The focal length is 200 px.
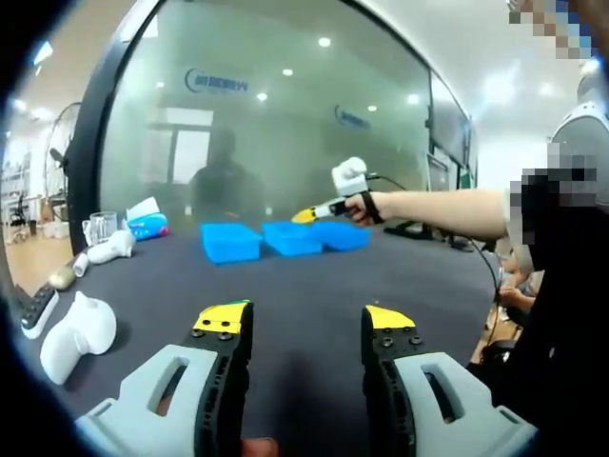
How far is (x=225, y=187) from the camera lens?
0.637 meters

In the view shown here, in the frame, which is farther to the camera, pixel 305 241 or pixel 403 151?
pixel 403 151

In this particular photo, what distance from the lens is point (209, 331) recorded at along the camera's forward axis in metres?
0.068

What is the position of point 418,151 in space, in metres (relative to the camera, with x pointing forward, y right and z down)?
(1.187, 0.739, -0.500)

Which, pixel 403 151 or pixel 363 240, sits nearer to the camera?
pixel 363 240

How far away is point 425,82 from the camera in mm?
1224

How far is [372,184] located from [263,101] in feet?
2.125

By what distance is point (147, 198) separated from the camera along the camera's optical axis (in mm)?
496

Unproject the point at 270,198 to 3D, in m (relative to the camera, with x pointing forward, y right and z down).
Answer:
(0.726, -0.147, -0.095)

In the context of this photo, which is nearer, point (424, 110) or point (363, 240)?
point (363, 240)

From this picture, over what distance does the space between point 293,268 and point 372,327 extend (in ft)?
1.251

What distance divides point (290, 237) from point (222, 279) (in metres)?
0.190

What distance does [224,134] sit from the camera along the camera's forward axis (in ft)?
1.985

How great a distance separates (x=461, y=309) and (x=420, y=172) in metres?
1.197

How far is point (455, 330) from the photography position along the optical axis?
0.196m

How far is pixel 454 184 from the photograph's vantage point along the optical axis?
1.175 m

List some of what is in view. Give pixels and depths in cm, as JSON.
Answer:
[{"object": "dark desk", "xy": [314, 295], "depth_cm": 34.1}]

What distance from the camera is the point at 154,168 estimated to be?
1.629 ft
